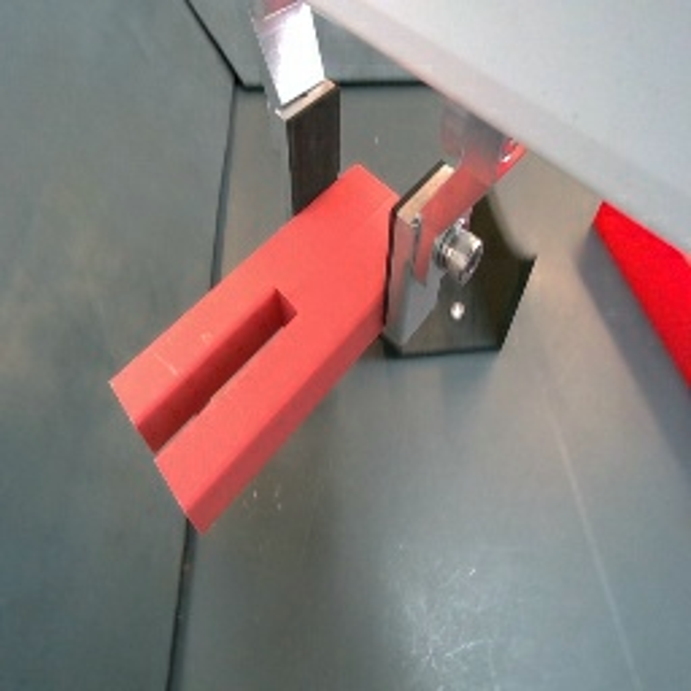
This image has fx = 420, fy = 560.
Looking at this photo, what's the depth of the spot at (257, 541)?
25.9 cm
What distance separates the spot at (292, 201) from the camera?
15.4 cm
What's the camera's distance to the spot at (295, 317)?
13.4 cm
What's the 3D distance the spot at (349, 238) to the spot at (498, 155)?
5.9 cm
Please verify whether the lens is less than 9.3 cm from the spot at (22, 435).
no
